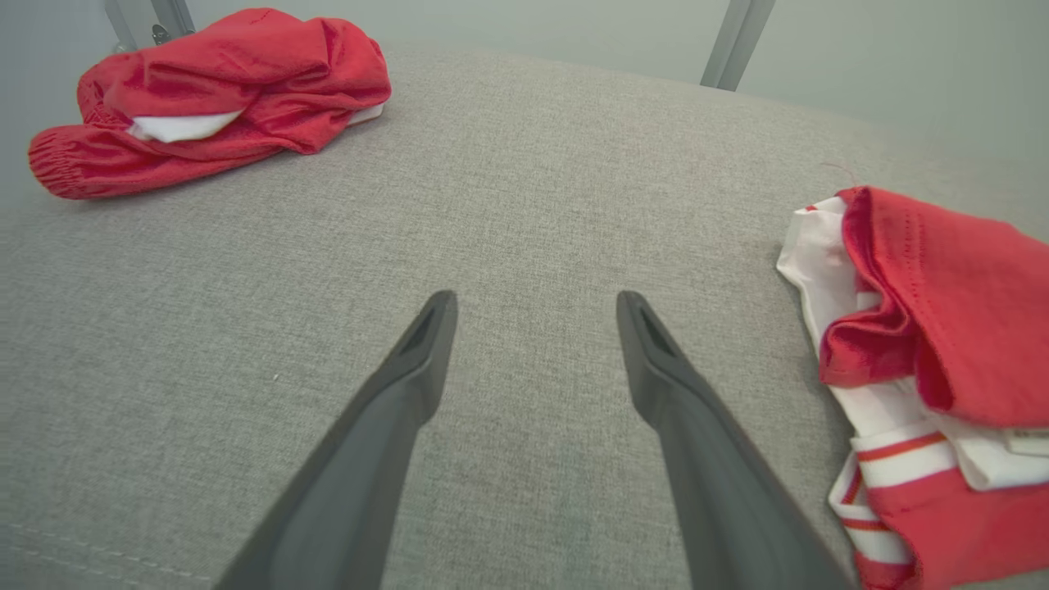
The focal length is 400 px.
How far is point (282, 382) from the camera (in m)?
0.150
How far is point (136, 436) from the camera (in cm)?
13.6
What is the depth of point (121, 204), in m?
0.198
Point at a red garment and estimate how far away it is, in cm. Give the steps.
Position in the image: (285, 68)
Edges: (190, 35), (220, 170)
Size in the image = √((220 - 190)² + (170 - 35)²) = 138 px
Real size ≈ 6.6 cm
Depth = focal length × real size / size in the image = 400 × 6.6 / 138 = 19.1 cm
